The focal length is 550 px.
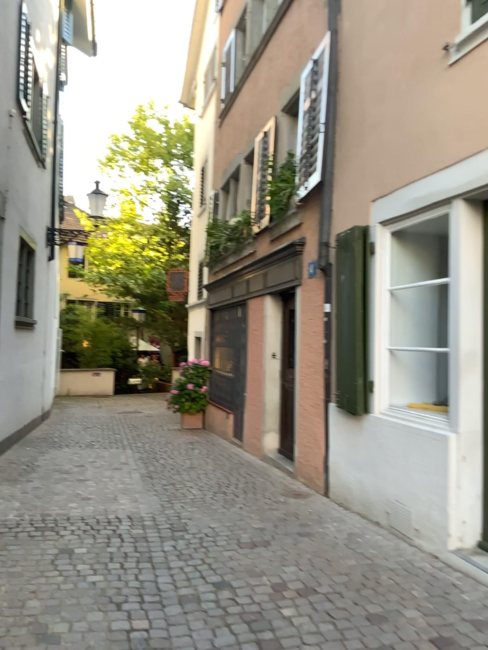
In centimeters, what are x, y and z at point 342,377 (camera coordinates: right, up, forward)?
(84, -45, 472)

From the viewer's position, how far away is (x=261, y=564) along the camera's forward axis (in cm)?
340

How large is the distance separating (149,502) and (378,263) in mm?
2772

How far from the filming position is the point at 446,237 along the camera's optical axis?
4.18m

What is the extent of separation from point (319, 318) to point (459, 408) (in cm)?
176

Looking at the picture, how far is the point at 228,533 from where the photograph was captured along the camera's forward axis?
156 inches

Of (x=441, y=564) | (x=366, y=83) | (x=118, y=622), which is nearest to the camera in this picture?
(x=118, y=622)

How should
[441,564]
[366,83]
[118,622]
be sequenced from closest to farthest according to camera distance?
[118,622] < [441,564] < [366,83]

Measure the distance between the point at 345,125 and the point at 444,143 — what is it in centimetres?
139

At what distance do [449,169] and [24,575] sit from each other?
11.6 feet

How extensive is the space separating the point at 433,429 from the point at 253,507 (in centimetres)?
173

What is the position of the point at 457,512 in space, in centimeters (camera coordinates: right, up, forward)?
(134, -118, 349)

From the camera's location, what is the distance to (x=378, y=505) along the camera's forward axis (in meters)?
4.15

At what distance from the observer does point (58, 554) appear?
3.51m

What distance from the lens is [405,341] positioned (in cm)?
445

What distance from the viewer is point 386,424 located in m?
4.14

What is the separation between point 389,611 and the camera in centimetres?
280

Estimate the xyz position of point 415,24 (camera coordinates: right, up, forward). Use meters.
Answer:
(1.24, 2.17, 3.96)

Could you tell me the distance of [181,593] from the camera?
9.84 ft

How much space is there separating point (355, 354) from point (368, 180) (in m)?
1.42

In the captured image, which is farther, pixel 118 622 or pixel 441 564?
pixel 441 564
